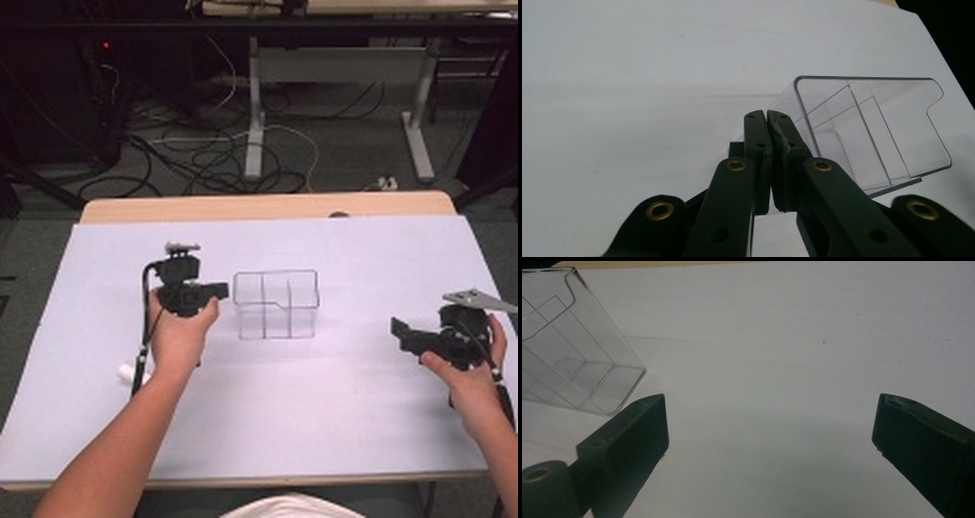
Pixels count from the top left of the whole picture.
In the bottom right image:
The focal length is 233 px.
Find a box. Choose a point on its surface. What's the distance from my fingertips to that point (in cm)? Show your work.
Where the fingertips would meet: at (766, 402), depth ≈ 11.2 cm
Box: at (573, 352), depth ≈ 16.1 cm
Ahead = object depth - fingertip depth = 16.1 - 11.2 = 4.9 cm
Right of the fingertips ≈ -13.1 cm
Down from the fingertips ≈ -3.2 cm
Distance = √(ahead² + right² + down²) = √(4.9² + (-13.1)² + (-3.2)²) = 14.3 cm
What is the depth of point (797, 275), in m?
0.299
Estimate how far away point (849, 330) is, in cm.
22.3
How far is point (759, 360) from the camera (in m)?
0.218
